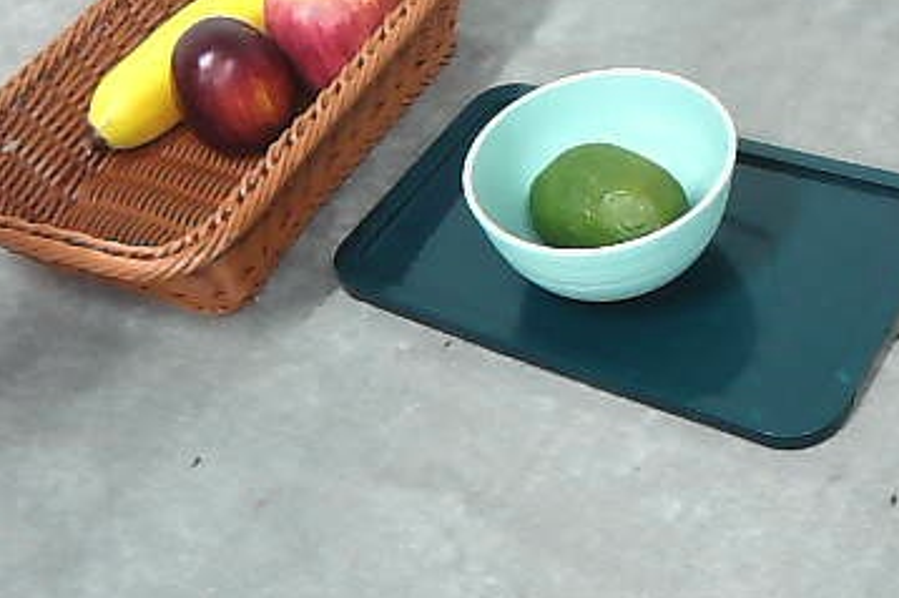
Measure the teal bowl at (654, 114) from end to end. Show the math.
Actual size ≈ 11.7 cm
Edge pixels: (499, 253), (720, 105)
Size in pixels = √((720 − 499)² + (253 − 105)²) = 266 px
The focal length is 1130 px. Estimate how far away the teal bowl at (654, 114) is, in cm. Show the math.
Distance from the camera = focal length × actual size / size in pixels = 1130 × 11.7 / 266 = 49.7 cm
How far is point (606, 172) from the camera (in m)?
0.491
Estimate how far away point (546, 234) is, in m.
0.505
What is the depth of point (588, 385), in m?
0.494
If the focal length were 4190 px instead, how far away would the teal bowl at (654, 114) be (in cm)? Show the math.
Distance from the camera = focal length × actual size / size in pixels = 4190 × 11.7 / 266 = 184.3 cm
